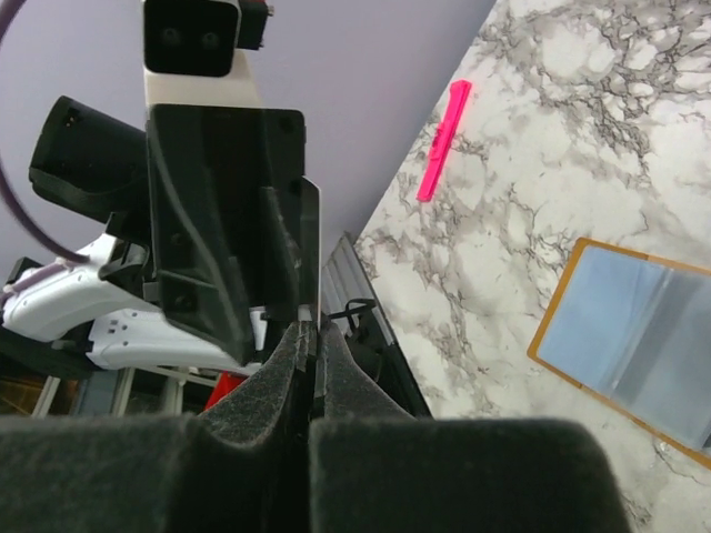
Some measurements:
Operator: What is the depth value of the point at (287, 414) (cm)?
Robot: 7.8 cm.
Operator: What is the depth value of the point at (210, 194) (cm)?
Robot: 20.5 cm.
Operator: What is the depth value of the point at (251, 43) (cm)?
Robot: 23.3 cm.
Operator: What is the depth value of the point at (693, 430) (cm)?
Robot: 26.7 cm.
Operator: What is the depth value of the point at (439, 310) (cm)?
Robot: 52.3 cm.
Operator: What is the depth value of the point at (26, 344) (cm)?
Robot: 46.6 cm.
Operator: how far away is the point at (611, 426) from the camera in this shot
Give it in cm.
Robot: 32.1 cm.
